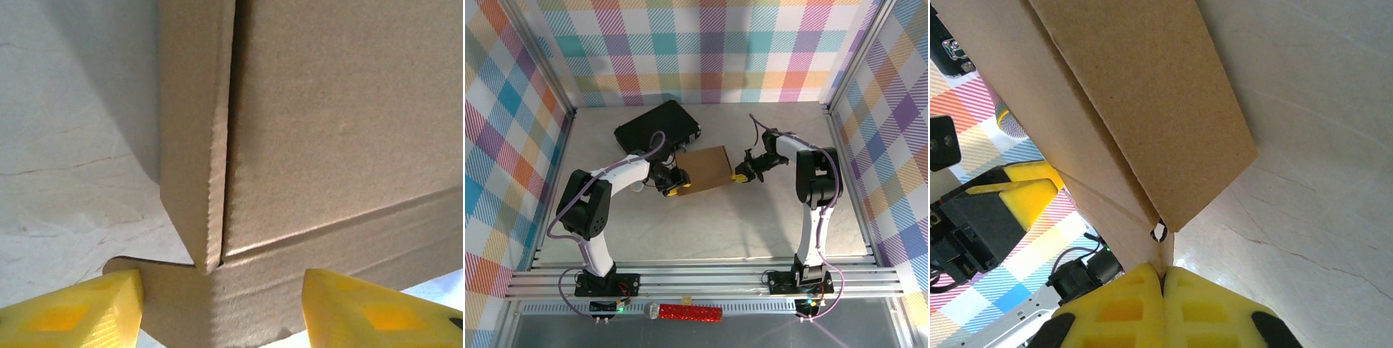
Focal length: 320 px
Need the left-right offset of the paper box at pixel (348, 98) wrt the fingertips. 0.035m to the right.
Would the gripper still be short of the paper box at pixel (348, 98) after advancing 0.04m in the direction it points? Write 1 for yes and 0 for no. 0
